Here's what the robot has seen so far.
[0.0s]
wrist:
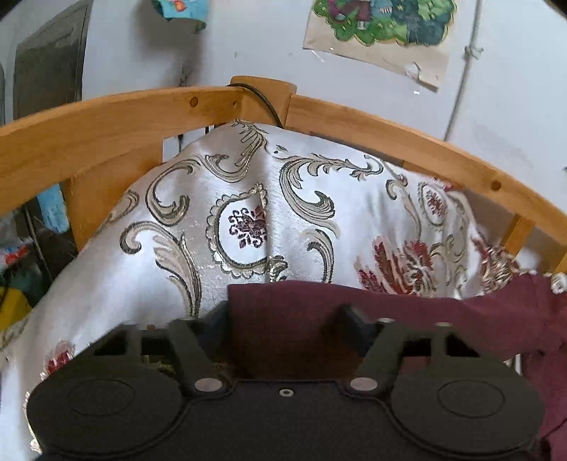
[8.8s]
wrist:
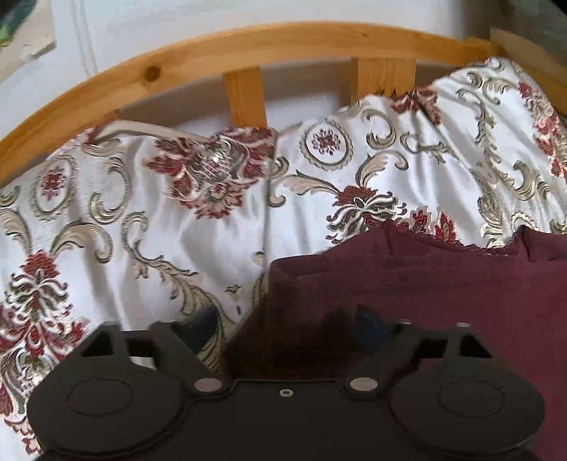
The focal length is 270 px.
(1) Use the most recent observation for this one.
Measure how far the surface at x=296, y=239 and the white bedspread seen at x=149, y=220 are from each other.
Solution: Roughly 15.5 cm.
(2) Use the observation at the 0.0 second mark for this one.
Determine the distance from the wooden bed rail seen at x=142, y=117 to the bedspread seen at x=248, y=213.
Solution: Roughly 15.1 cm.
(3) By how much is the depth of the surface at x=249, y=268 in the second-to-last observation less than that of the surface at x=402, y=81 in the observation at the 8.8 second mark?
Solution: 16.6 cm.
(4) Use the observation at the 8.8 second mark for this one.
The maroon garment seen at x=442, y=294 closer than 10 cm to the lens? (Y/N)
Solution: N.
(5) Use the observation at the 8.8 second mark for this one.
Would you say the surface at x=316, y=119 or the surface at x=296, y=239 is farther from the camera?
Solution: The surface at x=316, y=119.
